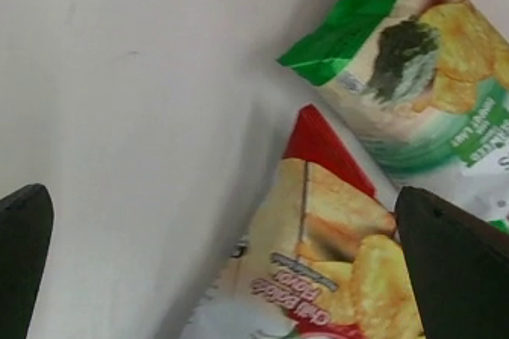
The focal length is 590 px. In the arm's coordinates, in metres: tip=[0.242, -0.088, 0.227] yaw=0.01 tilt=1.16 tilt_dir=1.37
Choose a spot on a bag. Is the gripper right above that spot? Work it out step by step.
Bag: at (440, 99)
Where the gripper would land: (63, 244)
Error right in the image ≈ 0.217 m
Error up in the image ≈ 0.097 m
Image right, in the arm's axes = (cos(yaw), sin(yaw)) = (cos(0.01), sin(0.01)) = (1.000, 0.010)
Image up, in the arm's axes = (-sin(yaw), cos(yaw)) = (-0.010, 1.000)
Move = error right * image right + error up * image up = 0.217 * (1.000, 0.010) + 0.097 * (-0.010, 1.000) = (0.216, 0.099) m
Target = tip + move = (0.242, -0.088) + (0.216, 0.099) = (0.458, 0.011) m
Length of the move = sqrt(0.216^2 + 0.099^2) = 0.238 m
Lined up (within 0.02 m)? 0.238 >= 0.02, so no
